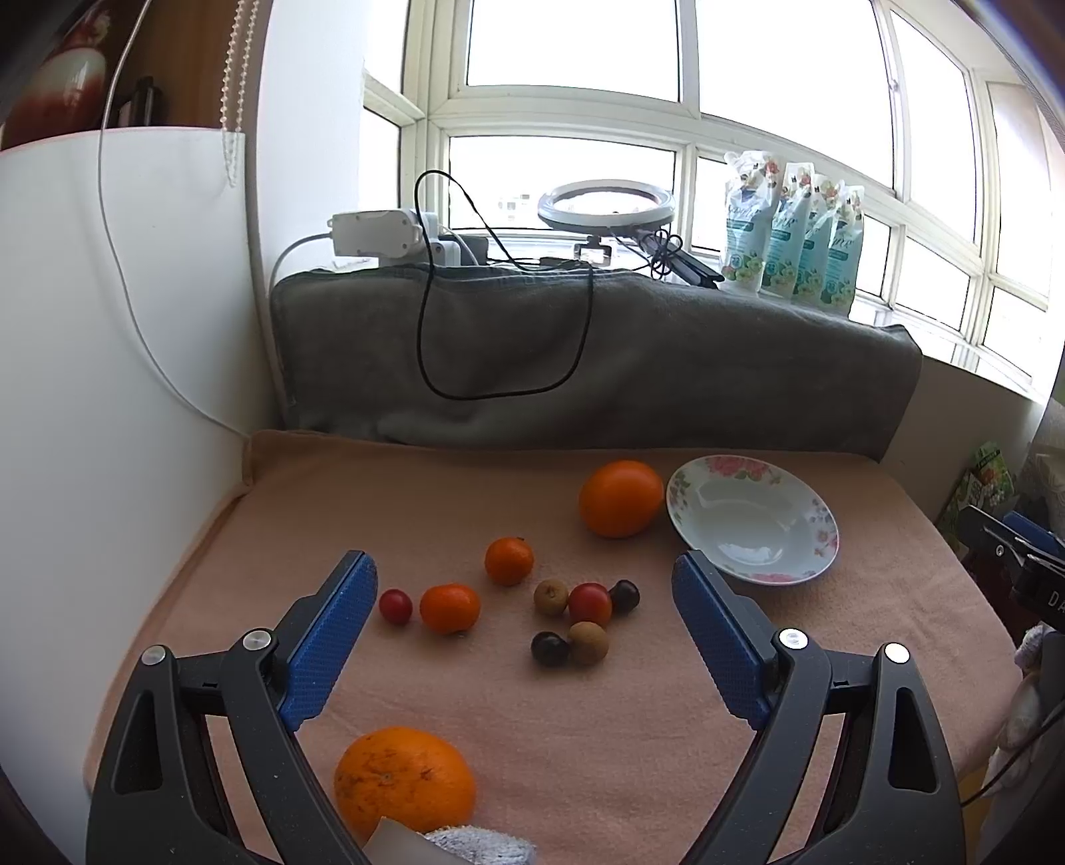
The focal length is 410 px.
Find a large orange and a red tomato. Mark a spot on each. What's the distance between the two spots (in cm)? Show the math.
Large orange: at (623, 497), depth ≈ 32.5 cm
Red tomato: at (590, 602), depth ≈ 26.2 cm
Difference across the image ≈ 7.4 cm
Depth difference = 32.5 - 26.2 = 6.3 cm
Straight-line distance = √(difference across the image² + depth difference²) = √(7.4² + 6.3²) = 9.7 cm
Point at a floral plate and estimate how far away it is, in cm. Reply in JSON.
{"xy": [756, 521], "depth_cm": 35.1}
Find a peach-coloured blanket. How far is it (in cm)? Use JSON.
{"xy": [608, 764], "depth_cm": 17.7}
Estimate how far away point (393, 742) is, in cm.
15.0
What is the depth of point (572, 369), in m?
0.366
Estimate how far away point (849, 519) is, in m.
0.349
